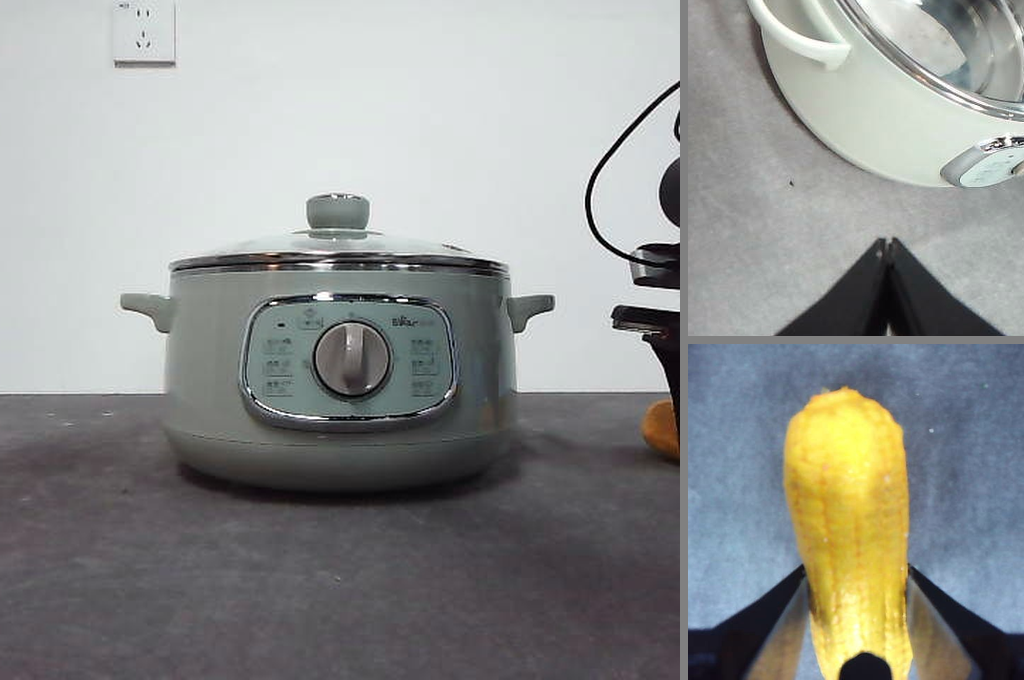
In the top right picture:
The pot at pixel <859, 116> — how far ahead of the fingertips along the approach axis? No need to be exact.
17 cm

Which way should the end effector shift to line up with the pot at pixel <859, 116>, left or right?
left

